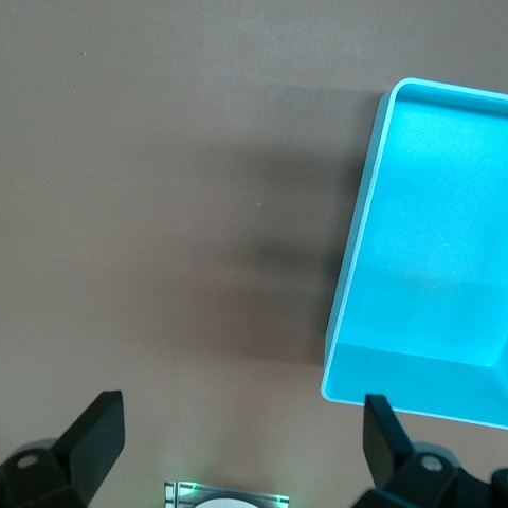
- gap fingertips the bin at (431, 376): 38.8 centimetres
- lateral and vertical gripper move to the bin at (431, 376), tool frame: right 20.1 centimetres and down 12.1 centimetres
